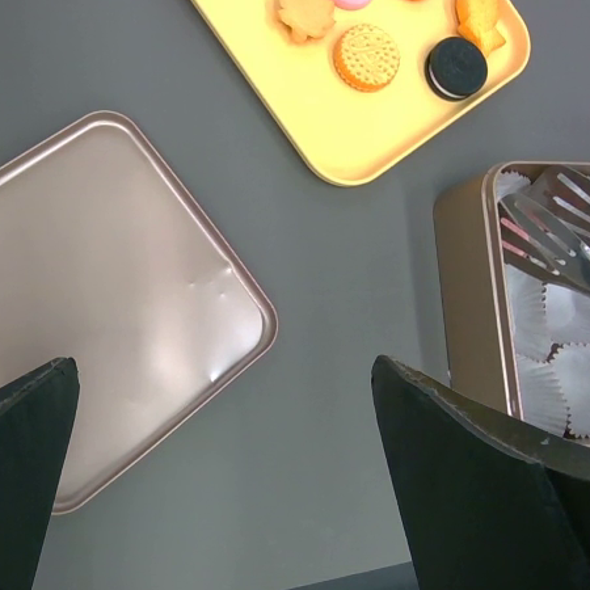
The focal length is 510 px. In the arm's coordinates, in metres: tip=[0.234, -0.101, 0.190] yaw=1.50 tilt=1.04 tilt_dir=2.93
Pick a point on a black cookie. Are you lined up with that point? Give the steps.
Black cookie: pixel (456, 66)
Spot straight below the gripper: (162, 378)
Gap right in the image ≈ 0.210 m
Gap up in the image ≈ 0.226 m
Image right, in the arm's axes = (cos(yaw), sin(yaw)) = (cos(1.50), sin(1.50)) = (0.071, 0.997)
Image up, in the arm's axes = (-sin(yaw), cos(yaw)) = (-0.997, 0.071)
Move = gap right * image right + gap up * image up = 0.210 * (0.071, 0.997) + 0.226 * (-0.997, 0.071) = (-0.210, 0.225) m
Target = tip + move = (0.234, -0.101) + (-0.210, 0.225) = (0.024, 0.124) m
Length of the move = sqrt((-0.210)^2 + 0.225^2) = 0.308 m
Lined up (within 0.02 m)? 0.308 >= 0.02, so no
